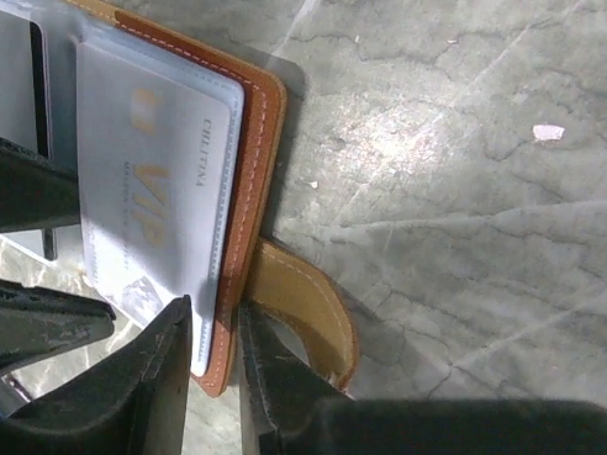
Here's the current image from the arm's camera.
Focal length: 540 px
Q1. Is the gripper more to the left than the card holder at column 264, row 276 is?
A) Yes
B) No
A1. A) Yes

